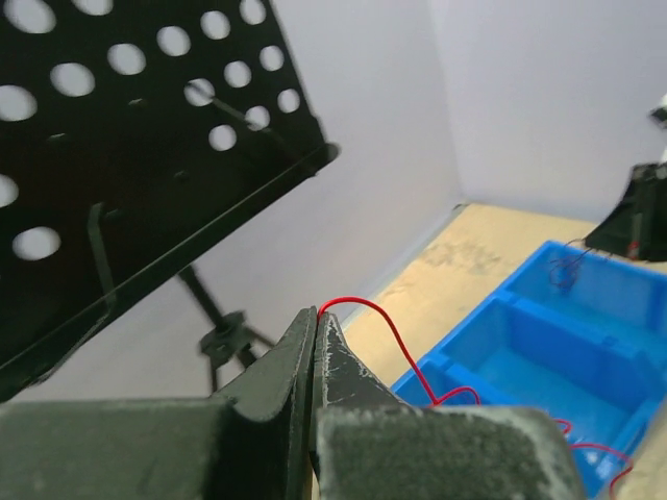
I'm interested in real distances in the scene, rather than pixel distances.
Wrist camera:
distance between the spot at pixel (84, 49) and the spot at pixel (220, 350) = 11.9 inches
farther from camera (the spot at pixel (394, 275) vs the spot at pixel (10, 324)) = the spot at pixel (394, 275)
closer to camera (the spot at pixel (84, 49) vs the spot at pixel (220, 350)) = the spot at pixel (84, 49)
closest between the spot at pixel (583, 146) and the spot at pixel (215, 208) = the spot at pixel (215, 208)
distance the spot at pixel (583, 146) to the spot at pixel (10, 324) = 36.5 inches
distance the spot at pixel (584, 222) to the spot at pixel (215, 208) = 31.7 inches
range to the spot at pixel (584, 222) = 34.1 inches
